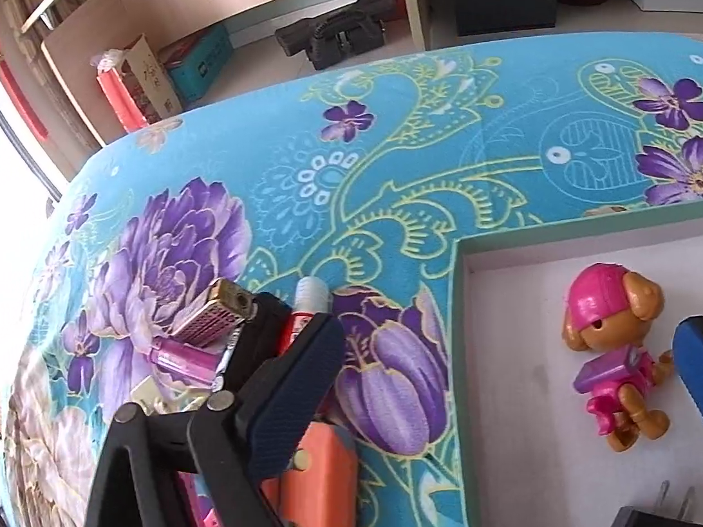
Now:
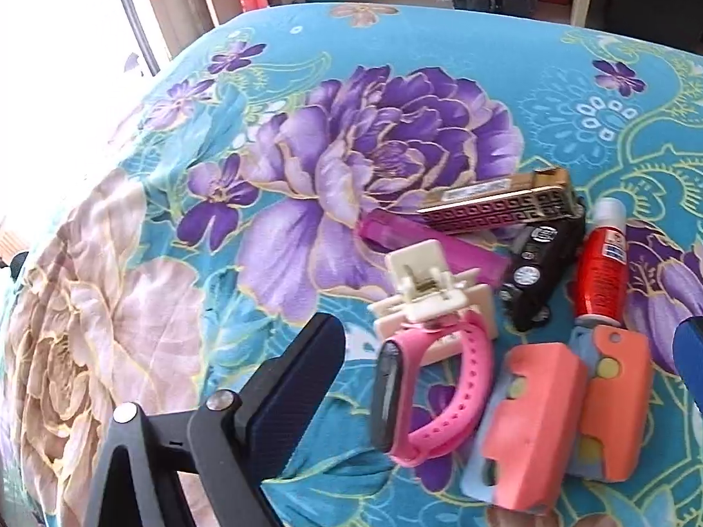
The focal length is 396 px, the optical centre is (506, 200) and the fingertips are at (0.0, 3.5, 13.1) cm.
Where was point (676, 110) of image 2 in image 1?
[405, 133]
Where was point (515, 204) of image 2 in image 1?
[212, 315]
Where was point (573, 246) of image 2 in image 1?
[271, 340]
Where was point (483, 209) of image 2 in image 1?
[201, 323]
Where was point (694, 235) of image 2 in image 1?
[418, 284]
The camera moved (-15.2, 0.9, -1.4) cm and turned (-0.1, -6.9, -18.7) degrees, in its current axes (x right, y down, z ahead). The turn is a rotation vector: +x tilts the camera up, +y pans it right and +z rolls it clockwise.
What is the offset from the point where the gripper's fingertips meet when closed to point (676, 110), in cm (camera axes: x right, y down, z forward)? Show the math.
Same point in image 1: (405, 133)
Lens distortion: too large to triangulate
Estimated depth ≈ 28.4 cm
Right of the camera ≈ 13.3 cm
Down from the camera ≈ -7.1 cm
Offset = (right, down, depth) - fingertips = (13.3, -7.1, 28.4) - (0.0, 3.5, 13.1) = (13.3, -10.6, 15.3) cm
Between the fingers? no
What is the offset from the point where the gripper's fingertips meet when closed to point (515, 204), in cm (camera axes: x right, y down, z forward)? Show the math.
Same point in image 1: (212, 315)
Lens distortion: too large to triangulate
Estimated depth ≈ 18.8 cm
Right of the camera = (x - centre x) · depth / focal length = (515 - 506) · 18.8 / 396 = 0.4 cm
Down from the camera = (y - centre y) · depth / focal length = (204 - 200) · 18.8 / 396 = 0.2 cm
Offset = (right, down, depth) - fingertips = (0.4, 0.2, 18.8) - (0.0, 3.5, 13.1) = (0.4, -3.3, 5.7) cm
Between the fingers? no
